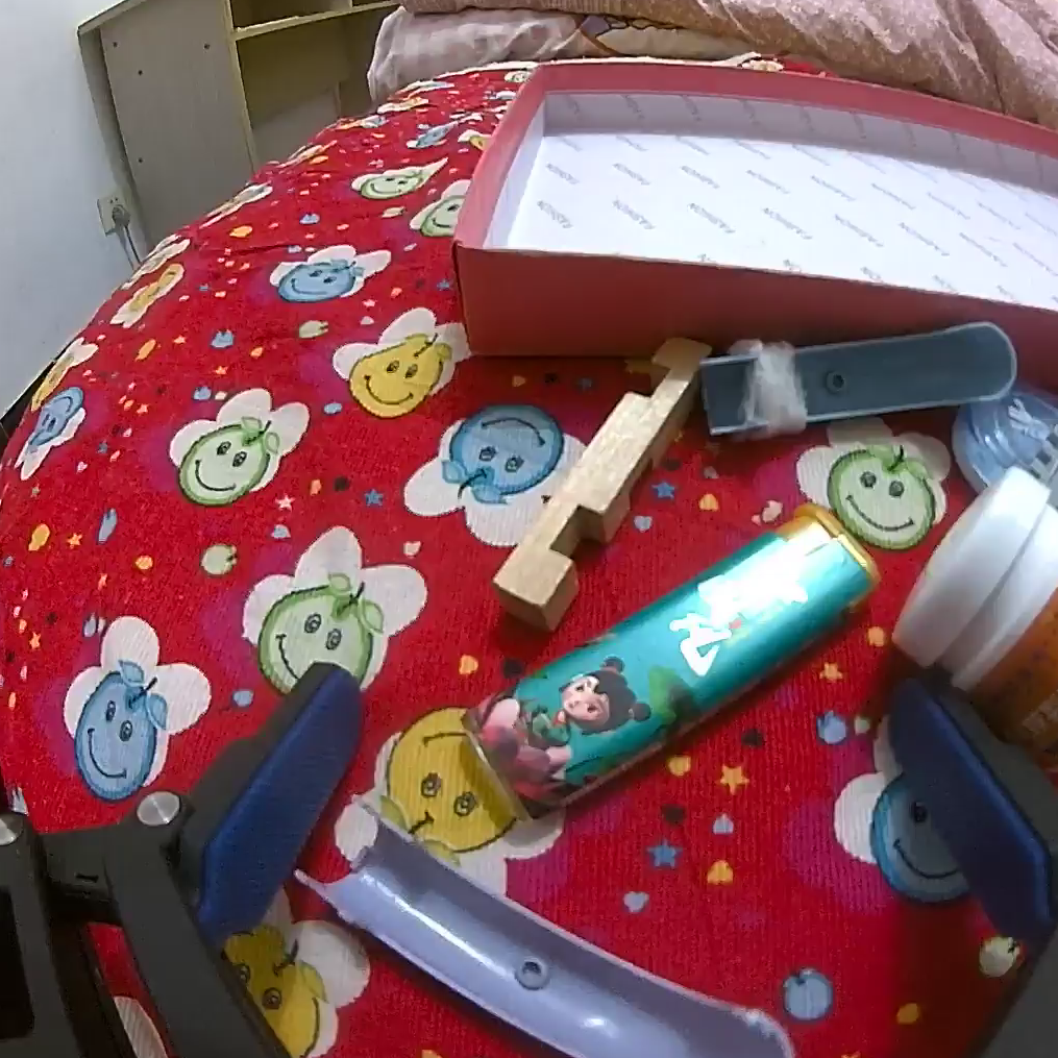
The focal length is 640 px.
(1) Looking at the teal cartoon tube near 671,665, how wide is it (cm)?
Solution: 2.1 cm.
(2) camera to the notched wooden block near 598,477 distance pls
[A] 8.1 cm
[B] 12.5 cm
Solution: B
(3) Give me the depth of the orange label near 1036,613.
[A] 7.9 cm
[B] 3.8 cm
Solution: A
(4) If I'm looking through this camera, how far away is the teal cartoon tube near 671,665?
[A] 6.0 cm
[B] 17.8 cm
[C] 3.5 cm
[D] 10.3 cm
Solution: D
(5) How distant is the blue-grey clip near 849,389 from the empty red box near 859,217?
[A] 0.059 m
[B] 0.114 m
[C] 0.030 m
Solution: B
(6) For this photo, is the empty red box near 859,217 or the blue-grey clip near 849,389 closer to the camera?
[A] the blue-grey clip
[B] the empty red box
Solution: A
